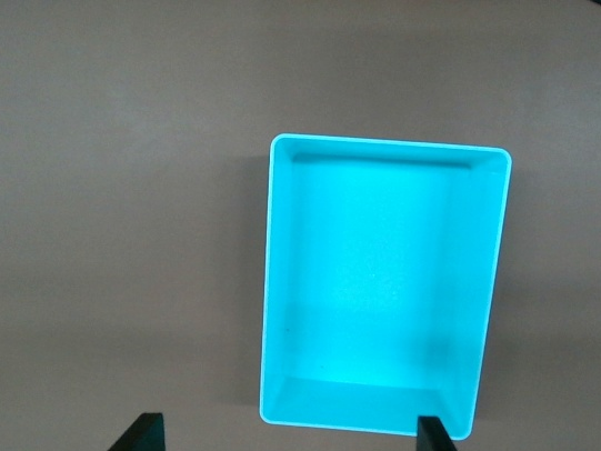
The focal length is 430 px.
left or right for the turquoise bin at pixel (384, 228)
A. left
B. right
B.
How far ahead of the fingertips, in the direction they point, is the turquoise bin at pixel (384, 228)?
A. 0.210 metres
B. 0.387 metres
B.
